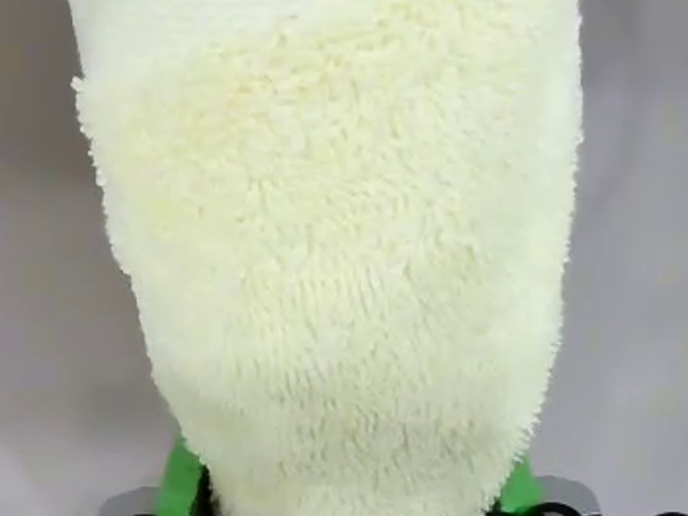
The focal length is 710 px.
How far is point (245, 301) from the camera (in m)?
0.100
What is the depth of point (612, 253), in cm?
19.9
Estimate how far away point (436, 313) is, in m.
0.101
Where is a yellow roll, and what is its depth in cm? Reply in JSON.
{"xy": [343, 253], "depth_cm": 9.6}
